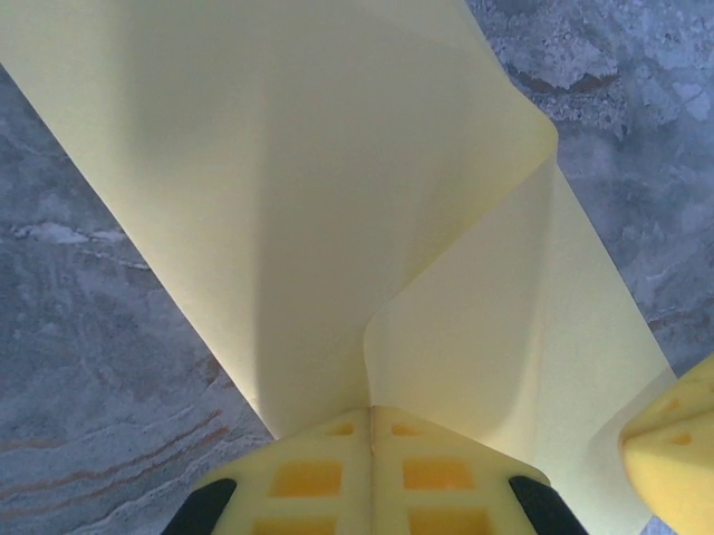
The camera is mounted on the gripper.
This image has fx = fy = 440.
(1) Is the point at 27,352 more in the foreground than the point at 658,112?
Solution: yes
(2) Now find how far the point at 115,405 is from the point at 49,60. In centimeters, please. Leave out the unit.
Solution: 6.5
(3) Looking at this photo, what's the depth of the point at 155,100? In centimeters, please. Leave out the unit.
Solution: 8.5
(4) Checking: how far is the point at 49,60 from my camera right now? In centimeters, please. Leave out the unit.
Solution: 8.0
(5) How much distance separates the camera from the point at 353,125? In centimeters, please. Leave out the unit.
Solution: 9.8
